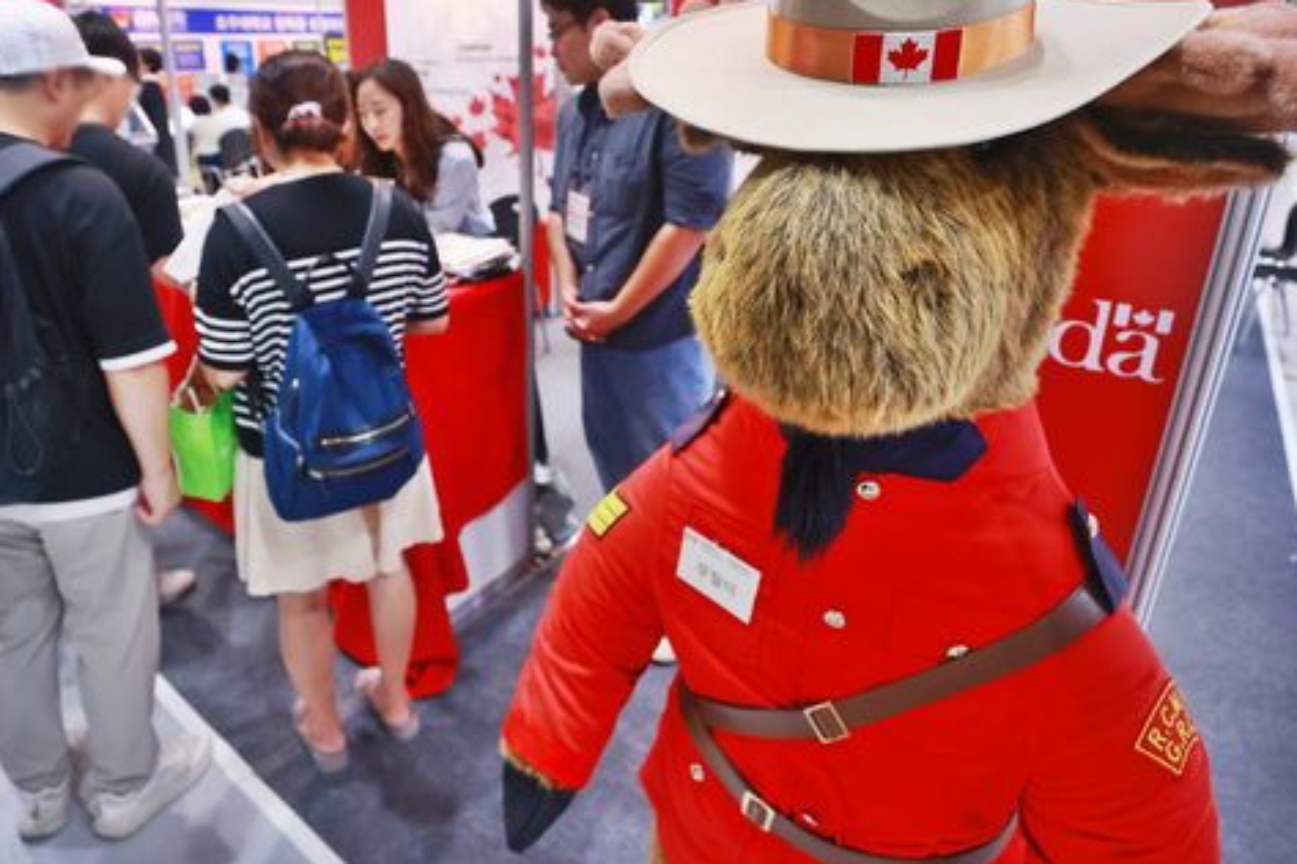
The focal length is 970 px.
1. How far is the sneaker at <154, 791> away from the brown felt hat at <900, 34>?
Approx. 5 feet
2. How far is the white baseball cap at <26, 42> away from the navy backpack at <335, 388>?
Approx. 2 feet
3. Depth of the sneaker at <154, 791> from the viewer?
Approx. 5 feet
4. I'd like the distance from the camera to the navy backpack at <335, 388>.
Approx. 4 feet
